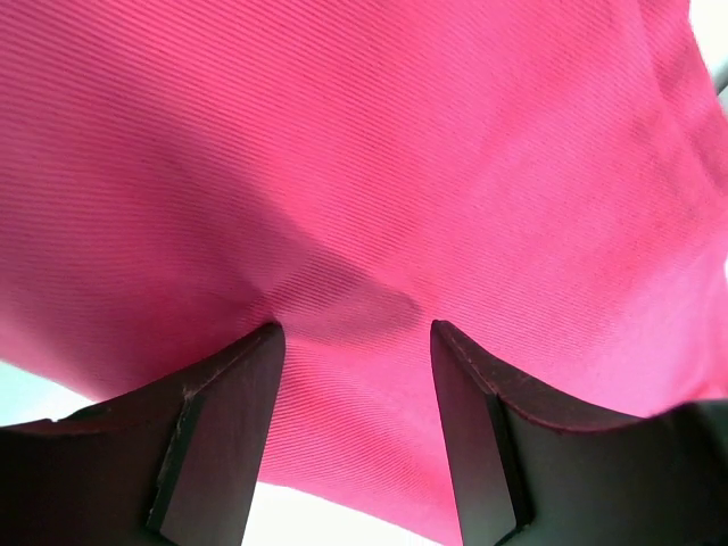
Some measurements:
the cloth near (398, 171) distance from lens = 14cm
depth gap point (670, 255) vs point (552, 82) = 5cm
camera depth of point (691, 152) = 17cm
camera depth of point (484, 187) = 15cm
